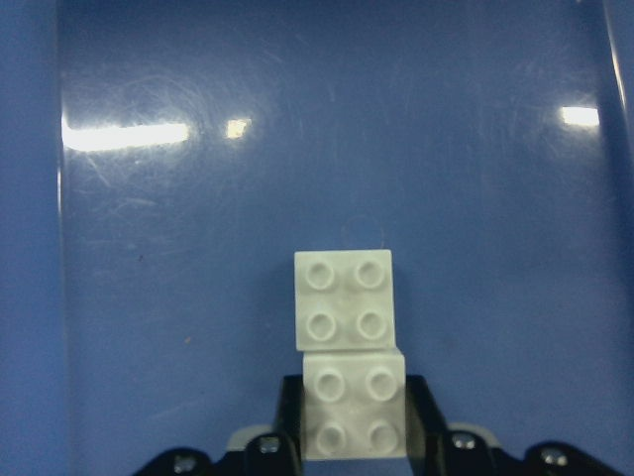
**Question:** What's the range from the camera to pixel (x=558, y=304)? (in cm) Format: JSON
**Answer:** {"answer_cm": 17.1}

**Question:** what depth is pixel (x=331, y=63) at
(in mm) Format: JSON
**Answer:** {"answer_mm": 177}

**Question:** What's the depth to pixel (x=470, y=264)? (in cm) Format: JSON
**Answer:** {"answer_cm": 17.1}

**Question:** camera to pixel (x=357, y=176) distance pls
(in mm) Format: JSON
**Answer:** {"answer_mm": 173}

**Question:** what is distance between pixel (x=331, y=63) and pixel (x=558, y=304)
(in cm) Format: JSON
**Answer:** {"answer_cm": 12.4}

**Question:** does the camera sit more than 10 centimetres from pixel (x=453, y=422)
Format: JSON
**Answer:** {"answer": true}

